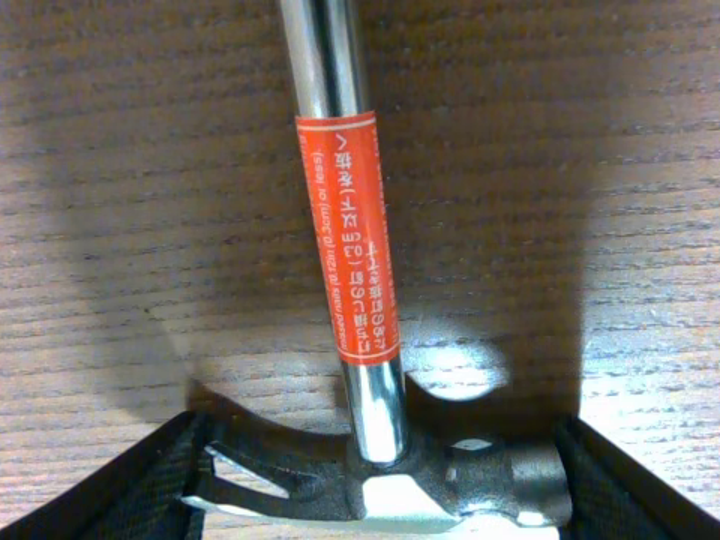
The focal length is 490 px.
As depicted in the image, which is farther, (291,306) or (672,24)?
(291,306)

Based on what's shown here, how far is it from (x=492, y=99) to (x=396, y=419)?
5.3 cm

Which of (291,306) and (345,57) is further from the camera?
(291,306)

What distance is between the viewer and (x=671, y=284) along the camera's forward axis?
76 mm

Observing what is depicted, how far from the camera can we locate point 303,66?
0.062 m

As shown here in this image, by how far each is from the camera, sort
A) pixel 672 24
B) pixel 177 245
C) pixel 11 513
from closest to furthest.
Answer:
pixel 672 24
pixel 177 245
pixel 11 513

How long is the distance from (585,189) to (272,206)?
4.7 centimetres

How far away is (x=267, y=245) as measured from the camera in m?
0.079

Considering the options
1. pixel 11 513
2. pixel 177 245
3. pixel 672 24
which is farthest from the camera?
pixel 11 513

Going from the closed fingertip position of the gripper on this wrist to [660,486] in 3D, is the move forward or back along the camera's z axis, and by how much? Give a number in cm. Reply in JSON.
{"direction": "back", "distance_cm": 3.1}

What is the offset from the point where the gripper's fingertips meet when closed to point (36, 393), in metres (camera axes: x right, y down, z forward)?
(-0.067, -0.010, 0.002)

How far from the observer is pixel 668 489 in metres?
0.064

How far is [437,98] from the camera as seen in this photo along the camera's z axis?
6.6 cm

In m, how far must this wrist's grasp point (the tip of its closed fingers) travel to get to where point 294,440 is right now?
0.017

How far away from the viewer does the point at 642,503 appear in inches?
2.41

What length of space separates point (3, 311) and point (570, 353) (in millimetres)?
100

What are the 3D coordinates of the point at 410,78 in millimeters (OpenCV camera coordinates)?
(7, -26, 66)

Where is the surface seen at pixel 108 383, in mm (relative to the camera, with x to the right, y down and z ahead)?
(-47, 21, 94)

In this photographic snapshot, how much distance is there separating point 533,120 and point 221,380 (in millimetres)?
70

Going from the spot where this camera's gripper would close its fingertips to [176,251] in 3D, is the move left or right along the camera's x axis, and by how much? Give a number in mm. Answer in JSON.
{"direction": "left", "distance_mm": 34}

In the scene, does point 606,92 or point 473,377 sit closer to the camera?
point 606,92

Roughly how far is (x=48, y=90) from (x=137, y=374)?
5.0 centimetres

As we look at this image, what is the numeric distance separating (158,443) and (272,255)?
0.116ft

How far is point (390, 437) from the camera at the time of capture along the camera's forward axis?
0.083 m

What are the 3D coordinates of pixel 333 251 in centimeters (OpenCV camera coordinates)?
(-0.4, -0.3, 7.1)

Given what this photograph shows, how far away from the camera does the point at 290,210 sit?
0.249 feet

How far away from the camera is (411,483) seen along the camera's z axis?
8.3 cm
